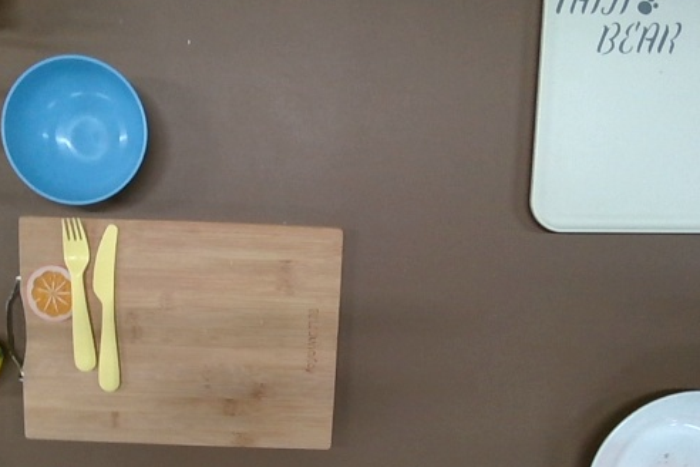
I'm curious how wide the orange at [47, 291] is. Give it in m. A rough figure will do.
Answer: 0.05 meters
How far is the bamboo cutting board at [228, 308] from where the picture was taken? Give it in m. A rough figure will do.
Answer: 0.58 meters
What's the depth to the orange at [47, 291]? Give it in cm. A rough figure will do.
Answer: 57 centimeters
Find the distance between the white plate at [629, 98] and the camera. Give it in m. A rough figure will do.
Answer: 0.56 meters
